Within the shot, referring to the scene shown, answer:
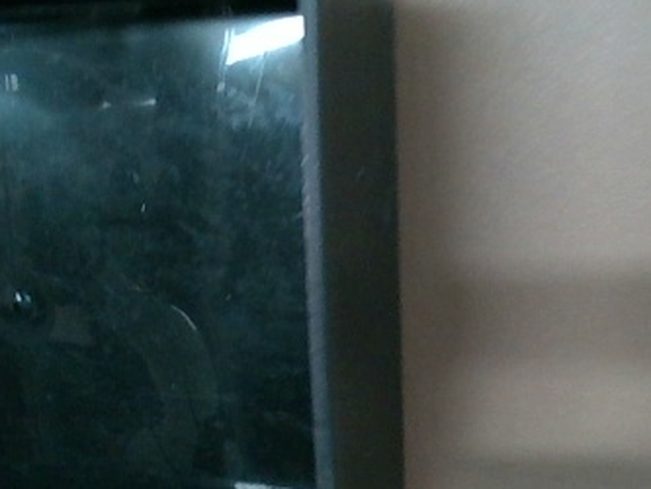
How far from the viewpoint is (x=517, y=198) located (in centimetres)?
24.7

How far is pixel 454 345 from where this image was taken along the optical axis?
261 mm

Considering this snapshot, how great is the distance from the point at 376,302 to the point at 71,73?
0.521 ft

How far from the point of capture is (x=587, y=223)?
24.1 centimetres

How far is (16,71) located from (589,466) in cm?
25.9

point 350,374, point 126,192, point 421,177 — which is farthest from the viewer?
point 126,192

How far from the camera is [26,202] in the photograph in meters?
0.31

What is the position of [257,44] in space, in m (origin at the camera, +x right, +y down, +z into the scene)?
(-0.023, -0.070, 0.270)

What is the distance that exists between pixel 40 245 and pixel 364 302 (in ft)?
0.55

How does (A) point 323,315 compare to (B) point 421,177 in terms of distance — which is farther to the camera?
(B) point 421,177

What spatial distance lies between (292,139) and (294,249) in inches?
1.53

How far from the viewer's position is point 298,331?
279 millimetres

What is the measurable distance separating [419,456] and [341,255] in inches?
5.13

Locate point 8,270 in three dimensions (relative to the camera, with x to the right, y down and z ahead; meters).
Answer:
(-0.128, 0.011, 0.318)

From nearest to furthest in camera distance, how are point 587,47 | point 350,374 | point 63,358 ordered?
point 350,374 → point 587,47 → point 63,358

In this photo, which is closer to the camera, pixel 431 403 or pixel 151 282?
pixel 431 403

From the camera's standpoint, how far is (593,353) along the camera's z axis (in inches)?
9.65

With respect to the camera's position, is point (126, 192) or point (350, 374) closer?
point (350, 374)

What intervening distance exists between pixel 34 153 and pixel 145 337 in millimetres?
84

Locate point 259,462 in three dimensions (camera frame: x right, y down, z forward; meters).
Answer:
(-0.025, 0.084, 0.292)

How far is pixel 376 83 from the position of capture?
21.9cm

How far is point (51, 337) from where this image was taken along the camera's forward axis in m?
0.32

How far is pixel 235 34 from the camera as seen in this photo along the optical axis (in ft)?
0.89
